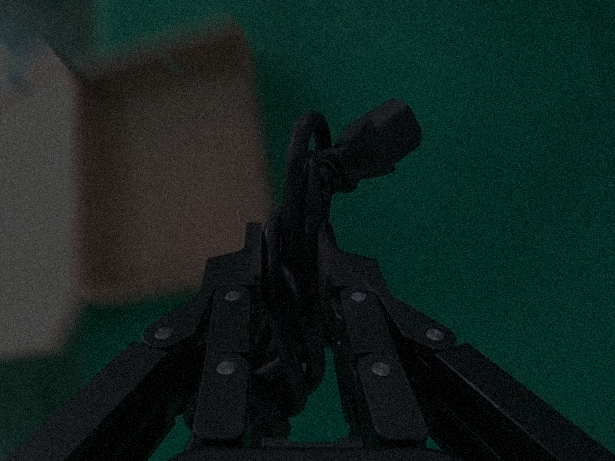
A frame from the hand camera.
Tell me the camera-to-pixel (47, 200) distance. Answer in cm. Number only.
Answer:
46.4
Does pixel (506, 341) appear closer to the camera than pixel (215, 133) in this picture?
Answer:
Yes.
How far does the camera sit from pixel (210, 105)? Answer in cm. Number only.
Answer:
45.6
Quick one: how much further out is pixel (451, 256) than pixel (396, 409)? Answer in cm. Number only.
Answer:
31.0
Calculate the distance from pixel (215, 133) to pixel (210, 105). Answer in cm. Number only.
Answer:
3.2
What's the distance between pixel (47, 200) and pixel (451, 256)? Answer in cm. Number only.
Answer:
41.1
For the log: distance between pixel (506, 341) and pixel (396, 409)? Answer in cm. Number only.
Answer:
32.8
